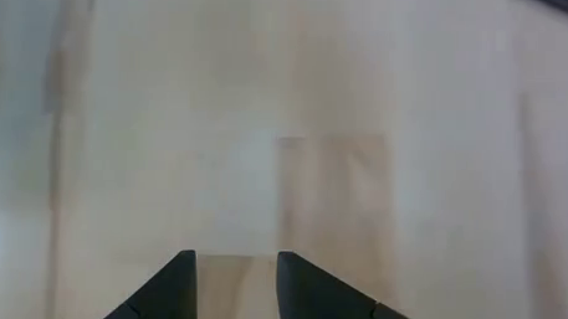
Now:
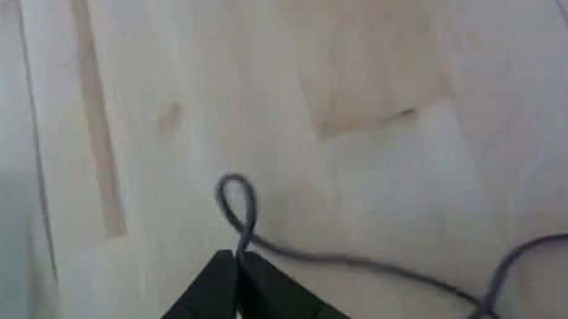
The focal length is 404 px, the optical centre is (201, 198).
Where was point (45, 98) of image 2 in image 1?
out of view
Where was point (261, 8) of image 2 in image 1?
out of view
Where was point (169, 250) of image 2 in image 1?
out of view
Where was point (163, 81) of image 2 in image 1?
out of view
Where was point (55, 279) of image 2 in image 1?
[90, 8]
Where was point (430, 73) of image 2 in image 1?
out of view
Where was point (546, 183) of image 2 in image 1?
out of view
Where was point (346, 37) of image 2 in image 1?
out of view
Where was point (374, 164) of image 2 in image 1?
out of view
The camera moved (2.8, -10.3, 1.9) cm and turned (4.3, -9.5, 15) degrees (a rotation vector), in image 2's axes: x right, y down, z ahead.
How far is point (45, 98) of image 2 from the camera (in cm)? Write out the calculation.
In image 1: out of view, so can't triangulate
Depth by eye ~ 20.5 cm
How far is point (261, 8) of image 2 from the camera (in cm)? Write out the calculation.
In image 1: out of view, so can't triangulate
Depth by eye ~ 15.9 cm
